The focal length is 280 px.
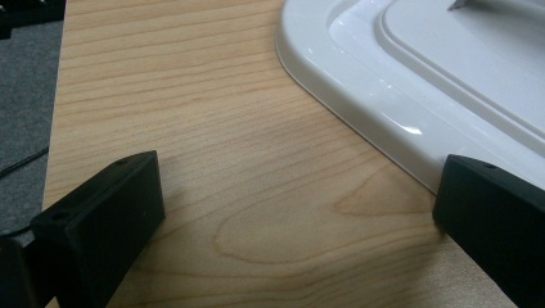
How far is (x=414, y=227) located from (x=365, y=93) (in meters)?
0.051

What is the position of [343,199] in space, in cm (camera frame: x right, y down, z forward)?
(2.6, 1.6, 9.9)

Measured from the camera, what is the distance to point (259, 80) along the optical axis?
0.120 metres

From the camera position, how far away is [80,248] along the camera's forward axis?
0.054 metres

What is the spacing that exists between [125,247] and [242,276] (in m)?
0.037

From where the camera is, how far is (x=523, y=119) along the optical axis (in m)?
0.104

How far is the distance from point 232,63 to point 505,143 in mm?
113

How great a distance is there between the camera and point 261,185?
10.1 centimetres

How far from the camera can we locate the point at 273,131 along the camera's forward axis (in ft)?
0.359

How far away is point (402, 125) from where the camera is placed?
9.9 cm

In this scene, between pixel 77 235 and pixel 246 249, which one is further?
pixel 246 249

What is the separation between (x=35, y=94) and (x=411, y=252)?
0.959 m

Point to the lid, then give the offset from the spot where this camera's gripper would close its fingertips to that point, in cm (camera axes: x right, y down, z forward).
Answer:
(410, 82), offset (4.7, -3.6, 0.2)

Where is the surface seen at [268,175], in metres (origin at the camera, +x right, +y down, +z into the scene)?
(-0.001, 0.008, 0.102)

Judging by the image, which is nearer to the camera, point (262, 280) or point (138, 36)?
point (262, 280)

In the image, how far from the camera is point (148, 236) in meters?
0.077

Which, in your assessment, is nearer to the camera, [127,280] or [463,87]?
[127,280]

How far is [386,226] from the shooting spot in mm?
95
